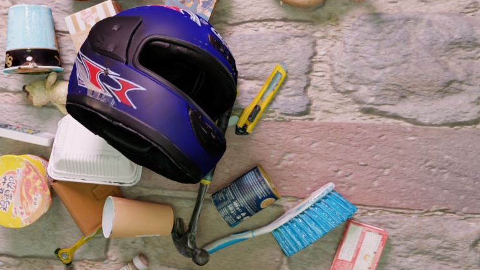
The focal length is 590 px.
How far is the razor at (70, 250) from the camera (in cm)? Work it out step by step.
Opposite edges: (63, 264), (101, 227)
Physical size across the line of sight ≈ 10.5 cm
Size in the image = √((101 − 63)² + (264 − 227)²) = 53 px
Distance from the camera = focal length × physical size ÷ size in the image = 590 × 10.5 ÷ 53 = 116.9 cm
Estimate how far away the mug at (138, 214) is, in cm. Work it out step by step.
Opposite edges: (102, 217), (174, 217)
Physical size across the line of sight ≈ 13.7 cm
Size in the image = 174 − 102 = 72 px
Distance from the camera = focal length × physical size ÷ size in the image = 590 × 13.7 ÷ 72 = 112.3 cm
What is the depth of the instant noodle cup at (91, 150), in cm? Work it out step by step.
Opposite edges: (58, 123), (139, 180)
Physical size across the line of sight ≈ 18.4 cm
Size in the image = √((139 − 58)² + (180 − 123)²) = 99 px
Distance from the camera = focal length × physical size ÷ size in the image = 590 × 18.4 ÷ 99 = 109.7 cm
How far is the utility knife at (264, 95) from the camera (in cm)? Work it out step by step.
Opposite edges: (283, 64), (237, 134)
Physical size across the line of sight ≈ 15.6 cm
Size in the image = √((283 − 237)² + (134 − 64)²) = 84 px
Distance from the camera = focal length × physical size ÷ size in the image = 590 × 15.6 ÷ 84 = 109.6 cm
